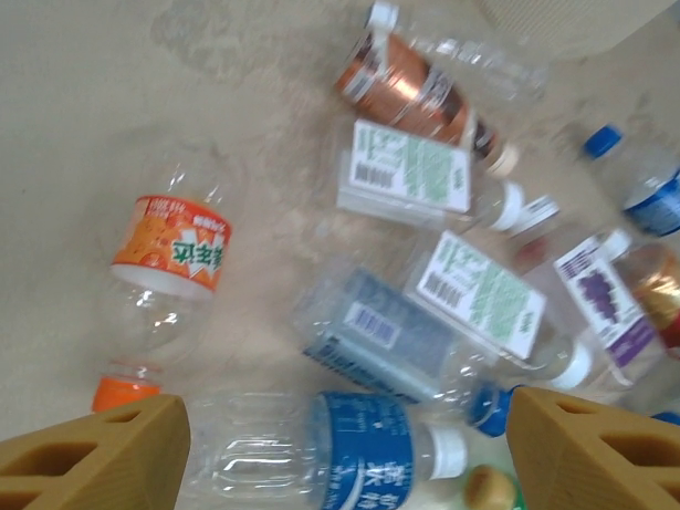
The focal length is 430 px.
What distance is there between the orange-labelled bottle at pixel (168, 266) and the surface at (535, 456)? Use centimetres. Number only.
19.1
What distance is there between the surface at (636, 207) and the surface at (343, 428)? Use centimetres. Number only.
36.0
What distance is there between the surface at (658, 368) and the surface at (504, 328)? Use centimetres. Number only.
19.9
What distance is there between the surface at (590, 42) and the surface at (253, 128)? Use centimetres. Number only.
37.3
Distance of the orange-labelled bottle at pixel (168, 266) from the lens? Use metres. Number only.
0.222
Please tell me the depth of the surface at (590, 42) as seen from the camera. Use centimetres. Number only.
44.6
